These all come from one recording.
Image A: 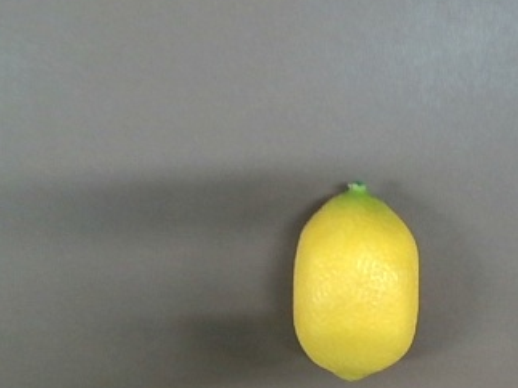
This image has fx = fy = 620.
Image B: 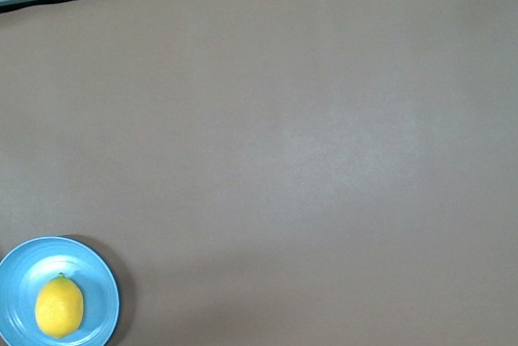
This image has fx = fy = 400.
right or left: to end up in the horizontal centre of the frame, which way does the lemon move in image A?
Left.
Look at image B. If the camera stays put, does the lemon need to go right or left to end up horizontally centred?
Right.
